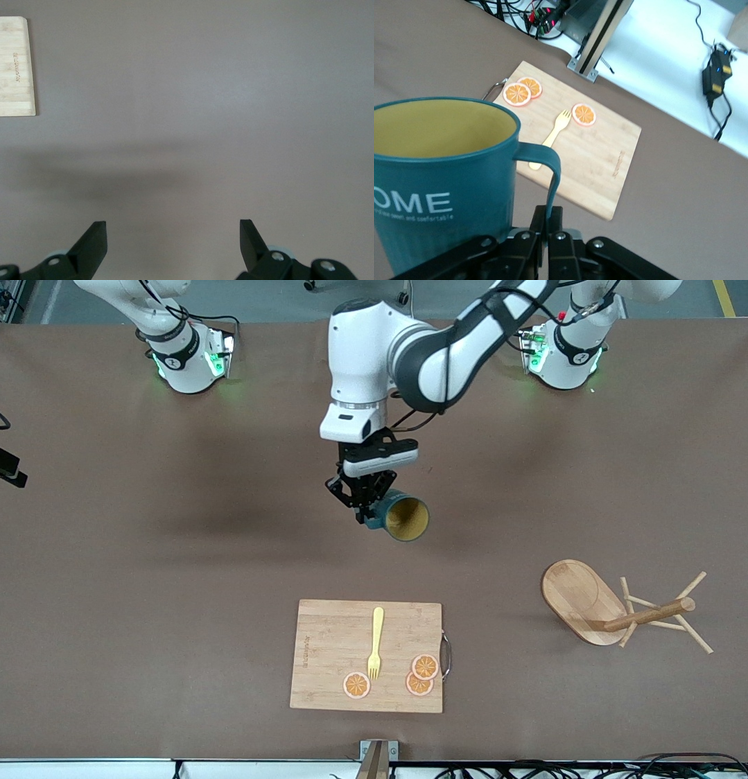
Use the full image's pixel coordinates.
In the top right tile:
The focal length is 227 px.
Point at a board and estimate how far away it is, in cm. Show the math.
Position in the image: (599, 166)
Opposite edges: (494, 100), (626, 176)
Apparent span = sqrt((626 - 494)^2 + (176 - 100)^2) = 152 px
True span ≈ 32.3 cm
Distance from the camera = focal length * true span / apparent span = 227 * 32.3 / 152 = 48.2 cm
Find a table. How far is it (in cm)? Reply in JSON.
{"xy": [678, 192], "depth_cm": 53.3}
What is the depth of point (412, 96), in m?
0.443
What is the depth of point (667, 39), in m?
0.764
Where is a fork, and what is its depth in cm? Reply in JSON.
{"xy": [552, 131], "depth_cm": 47.7}
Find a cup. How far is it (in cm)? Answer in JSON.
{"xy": [441, 181], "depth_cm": 8.7}
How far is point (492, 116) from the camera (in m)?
0.135
